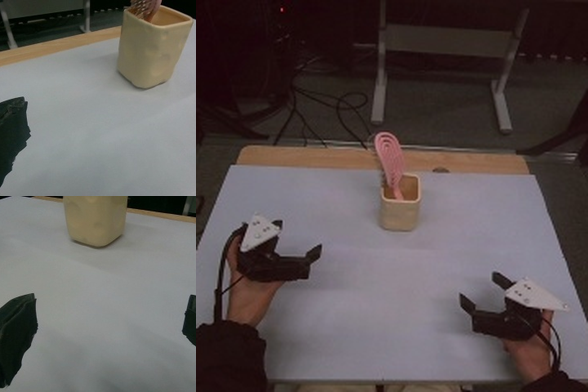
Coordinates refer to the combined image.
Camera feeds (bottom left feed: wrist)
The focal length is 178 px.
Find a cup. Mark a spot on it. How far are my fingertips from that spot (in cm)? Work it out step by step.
Where the fingertips would meet: at (106, 304), depth ≈ 11.2 cm
Cup: at (96, 216), depth ≈ 25.4 cm
Ahead = object depth − fingertip depth = 25.4 − 11.2 = 14.2 cm
Right of the fingertips ≈ -0.2 cm
Down from the fingertips ≈ -11.7 cm
Distance = √(ahead² + right² + down²) = √(14.2² + (-0.2)² + (-11.7)²) = 18.4 cm
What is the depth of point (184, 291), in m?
0.208
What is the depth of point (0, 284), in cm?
23.5
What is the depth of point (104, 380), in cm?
13.8
